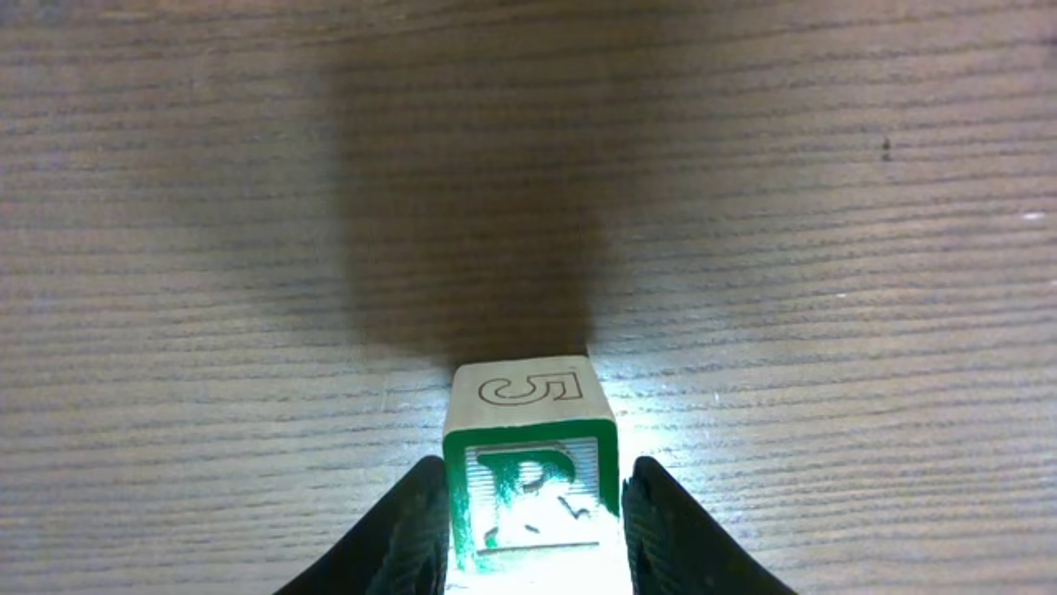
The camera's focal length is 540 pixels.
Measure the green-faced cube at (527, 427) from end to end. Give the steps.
Physical size ≈ 3.8 cm
Endpoints: (520, 360), (542, 552)
Size in the image = √((542 − 520)² + (552 − 360)²) = 193 px
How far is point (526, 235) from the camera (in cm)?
11.2
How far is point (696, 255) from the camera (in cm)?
11.5
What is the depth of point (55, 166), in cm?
10.4
